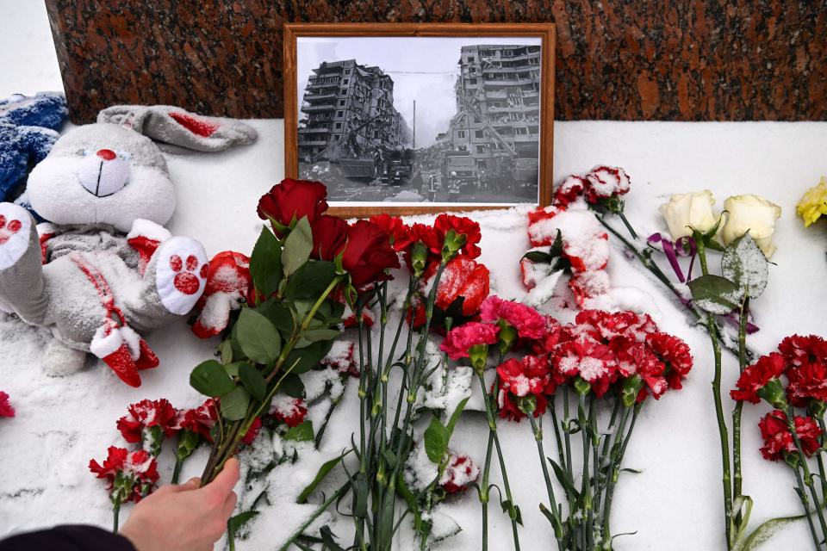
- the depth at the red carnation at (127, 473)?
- The red carnation at (127, 473) has a depth from the camera of 90.3 centimeters.
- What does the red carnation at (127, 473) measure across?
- The width across the red carnation at (127, 473) works out to 6.6 centimeters.
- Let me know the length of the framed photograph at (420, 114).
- In real life, the framed photograph at (420, 114) is about 30.8 centimeters long.
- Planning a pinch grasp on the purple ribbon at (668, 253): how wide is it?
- The width across the purple ribbon at (668, 253) works out to 1.1 centimeters.
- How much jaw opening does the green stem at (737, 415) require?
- To grasp the green stem at (737, 415), the gripper must open about 0.7 centimeters.
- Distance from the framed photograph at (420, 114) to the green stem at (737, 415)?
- distance from the green stem at (737, 415) to the framed photograph at (420, 114) is roughly 47.9 centimeters
